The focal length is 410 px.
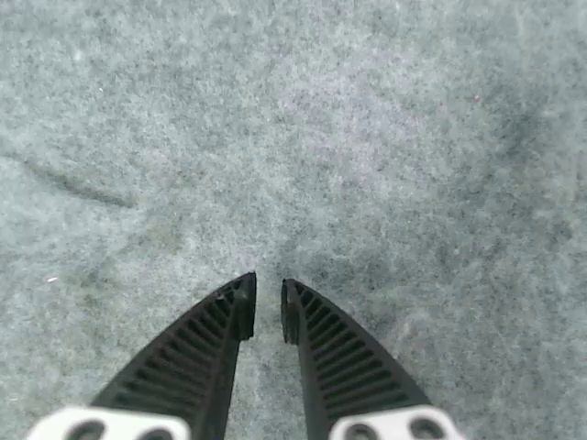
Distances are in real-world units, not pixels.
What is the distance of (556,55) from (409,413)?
141 millimetres

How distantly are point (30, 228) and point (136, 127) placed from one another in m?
0.049

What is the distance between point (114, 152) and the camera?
146mm

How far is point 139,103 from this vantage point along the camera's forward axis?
0.148 metres

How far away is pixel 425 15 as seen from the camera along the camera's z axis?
15.2 centimetres

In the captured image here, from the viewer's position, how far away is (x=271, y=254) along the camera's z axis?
143 mm

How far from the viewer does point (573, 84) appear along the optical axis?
14.8cm

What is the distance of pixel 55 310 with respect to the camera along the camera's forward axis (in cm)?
14.0

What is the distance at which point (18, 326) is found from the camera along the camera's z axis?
0.456 ft

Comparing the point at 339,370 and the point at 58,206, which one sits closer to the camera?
the point at 339,370

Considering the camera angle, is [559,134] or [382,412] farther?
[559,134]

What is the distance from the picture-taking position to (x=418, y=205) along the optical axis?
14.5cm

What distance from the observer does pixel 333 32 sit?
0.151 m

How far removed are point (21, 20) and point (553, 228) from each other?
20.4 centimetres

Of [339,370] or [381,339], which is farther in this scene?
[381,339]

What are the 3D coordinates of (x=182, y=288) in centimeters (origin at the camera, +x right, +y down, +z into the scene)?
(-4.1, 2.3, 14.1)

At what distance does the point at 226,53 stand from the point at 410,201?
3.34 inches

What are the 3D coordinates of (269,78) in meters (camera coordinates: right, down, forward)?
(-0.012, -0.051, 0.149)

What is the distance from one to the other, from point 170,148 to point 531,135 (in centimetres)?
12.7

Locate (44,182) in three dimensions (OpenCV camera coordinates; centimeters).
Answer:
(-9.0, -1.3, 14.4)

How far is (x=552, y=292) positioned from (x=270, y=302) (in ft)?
0.314
